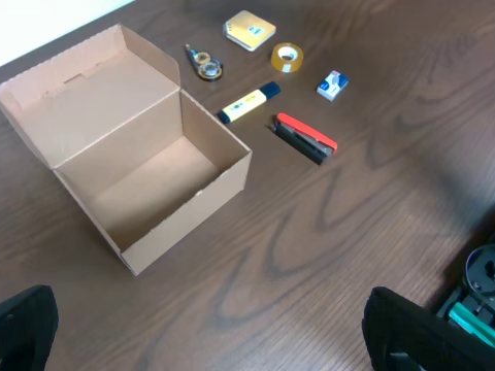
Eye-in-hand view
Distance the end effector must still advance to come level with the unclosed cardboard box @ x=146, y=160, in meters?

~0.398 m

Give me the side offset to the unclosed cardboard box @ x=146, y=160, measured from the fingertips. Measure in meters.

0.092 m left

